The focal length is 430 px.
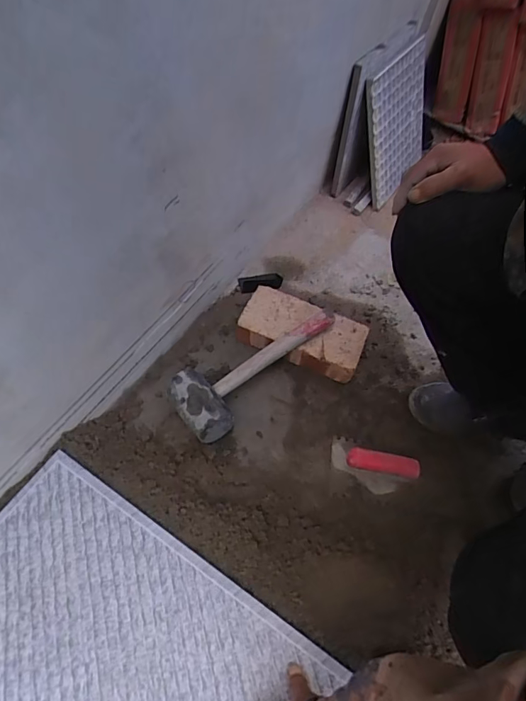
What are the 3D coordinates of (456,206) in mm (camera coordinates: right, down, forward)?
(235, -175, 523)

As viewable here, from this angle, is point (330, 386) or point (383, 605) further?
point (330, 386)

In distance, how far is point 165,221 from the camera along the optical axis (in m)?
0.592

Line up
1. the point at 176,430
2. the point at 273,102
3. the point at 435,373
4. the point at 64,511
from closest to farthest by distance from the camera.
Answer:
the point at 64,511 → the point at 273,102 → the point at 176,430 → the point at 435,373

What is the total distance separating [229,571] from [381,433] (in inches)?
14.11

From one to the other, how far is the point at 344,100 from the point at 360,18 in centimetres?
15.0

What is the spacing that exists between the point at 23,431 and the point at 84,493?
0.414 ft

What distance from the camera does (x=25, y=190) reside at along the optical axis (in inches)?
15.11

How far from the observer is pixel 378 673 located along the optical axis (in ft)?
1.278

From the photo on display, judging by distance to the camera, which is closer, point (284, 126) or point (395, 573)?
point (395, 573)

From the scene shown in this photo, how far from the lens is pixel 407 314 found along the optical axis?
92.5 centimetres

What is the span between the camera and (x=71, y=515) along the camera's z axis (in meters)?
0.611

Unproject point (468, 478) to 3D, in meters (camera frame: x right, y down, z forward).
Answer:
(0.370, 0.230, 0.774)

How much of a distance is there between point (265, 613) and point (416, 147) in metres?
1.158

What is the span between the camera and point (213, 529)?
621 mm

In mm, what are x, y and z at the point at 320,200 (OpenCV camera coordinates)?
(144, -376, 1076)

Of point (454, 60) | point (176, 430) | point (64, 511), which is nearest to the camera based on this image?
point (64, 511)

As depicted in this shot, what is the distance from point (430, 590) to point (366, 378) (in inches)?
14.45

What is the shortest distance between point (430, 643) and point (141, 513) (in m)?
0.442

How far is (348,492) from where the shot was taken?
735 mm

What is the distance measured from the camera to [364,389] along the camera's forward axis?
2.732ft

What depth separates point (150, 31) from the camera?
419 millimetres

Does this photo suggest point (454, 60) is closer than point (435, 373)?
No
